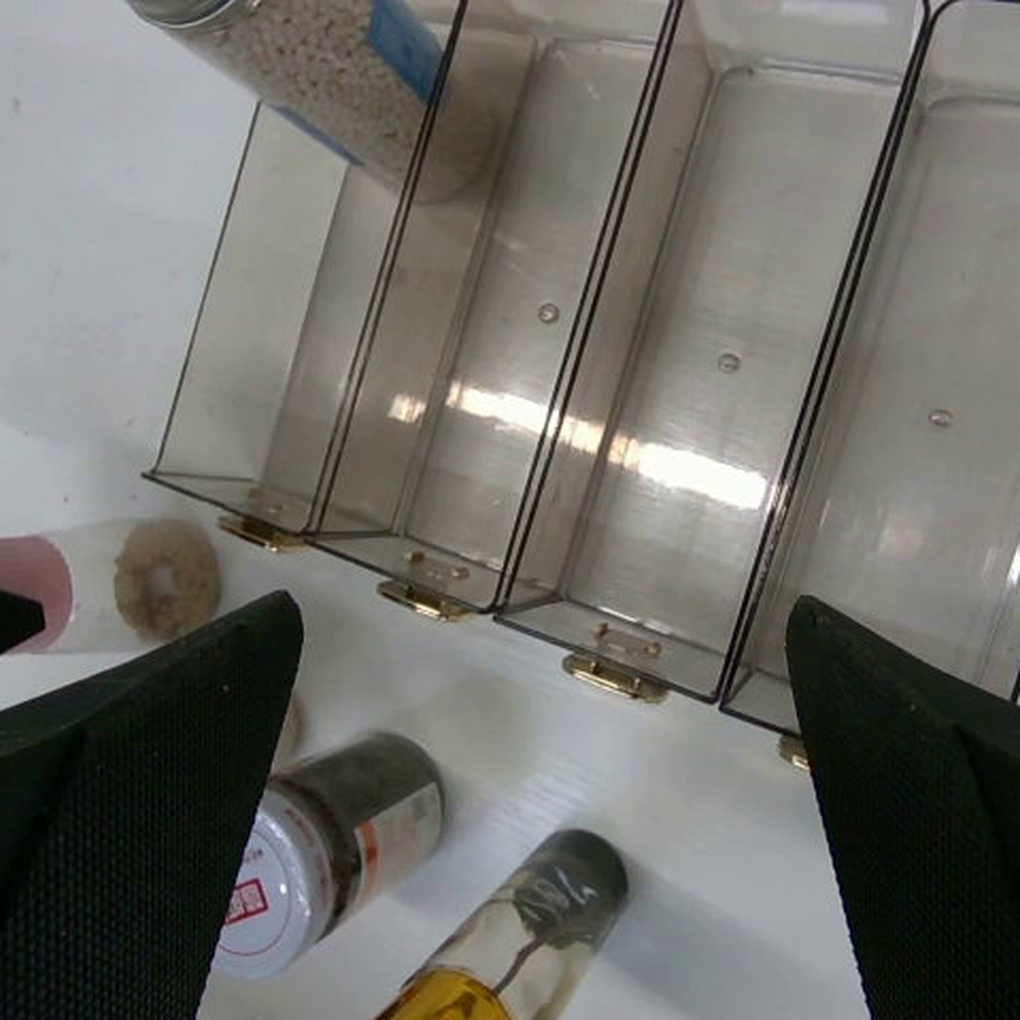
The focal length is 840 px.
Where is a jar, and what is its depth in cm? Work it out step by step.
Location: (117, 585)
Edges: (66, 530), (79, 650)
Span in pixels = √((79 − 66)² + (650 − 530)²) = 121 px
Physical span ≈ 6.3 cm
Distance = focal length × physical span / span in pixels = 840 × 6.3 / 121 = 43.7 cm
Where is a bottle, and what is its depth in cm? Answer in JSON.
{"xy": [515, 965], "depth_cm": 24.8}
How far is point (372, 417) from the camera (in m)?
0.373
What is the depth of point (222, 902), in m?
0.117
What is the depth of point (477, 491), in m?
0.356
